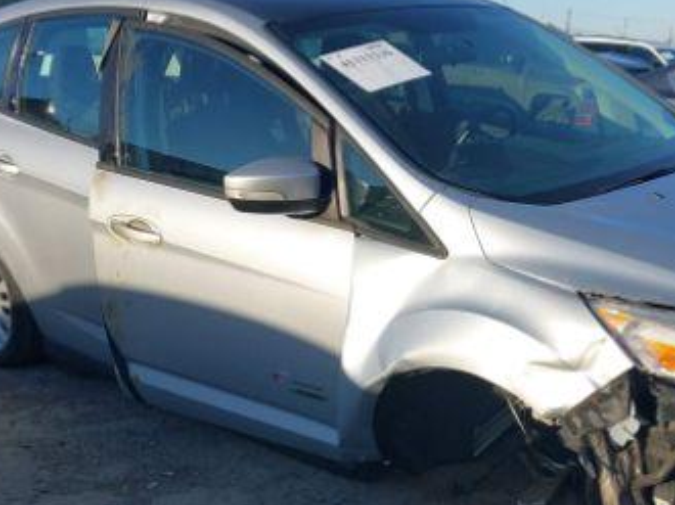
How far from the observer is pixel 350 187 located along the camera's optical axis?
3.38 m

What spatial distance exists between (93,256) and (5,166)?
0.77 meters

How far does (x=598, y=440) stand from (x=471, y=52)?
5.90 feet

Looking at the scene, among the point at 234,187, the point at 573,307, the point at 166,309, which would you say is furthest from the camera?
the point at 166,309

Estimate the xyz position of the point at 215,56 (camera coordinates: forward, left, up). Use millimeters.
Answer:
(3859, 425, 695)

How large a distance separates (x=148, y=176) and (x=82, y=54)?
813 mm

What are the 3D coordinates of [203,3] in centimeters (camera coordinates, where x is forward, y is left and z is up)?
(400, 48, 91)

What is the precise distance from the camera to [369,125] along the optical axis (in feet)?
11.2

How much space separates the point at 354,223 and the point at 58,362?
217cm

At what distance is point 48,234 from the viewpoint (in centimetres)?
448

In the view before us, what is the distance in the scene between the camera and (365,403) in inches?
131

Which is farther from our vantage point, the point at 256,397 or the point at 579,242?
the point at 256,397

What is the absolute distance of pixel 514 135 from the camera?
11.9 ft

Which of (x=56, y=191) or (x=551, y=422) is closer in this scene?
(x=551, y=422)

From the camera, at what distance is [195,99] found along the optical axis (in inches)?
154

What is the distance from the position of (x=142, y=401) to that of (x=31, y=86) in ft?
4.93

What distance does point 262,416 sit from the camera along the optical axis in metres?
3.71

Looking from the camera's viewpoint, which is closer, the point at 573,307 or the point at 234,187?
the point at 573,307

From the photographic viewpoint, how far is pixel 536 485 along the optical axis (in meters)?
3.43

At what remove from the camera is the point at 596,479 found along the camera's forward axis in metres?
2.87

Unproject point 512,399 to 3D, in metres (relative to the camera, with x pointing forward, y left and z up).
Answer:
(3.05, -0.52, -0.44)

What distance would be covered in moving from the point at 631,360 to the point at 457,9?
2.09 m

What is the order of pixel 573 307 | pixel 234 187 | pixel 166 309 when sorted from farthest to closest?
pixel 166 309 > pixel 234 187 > pixel 573 307
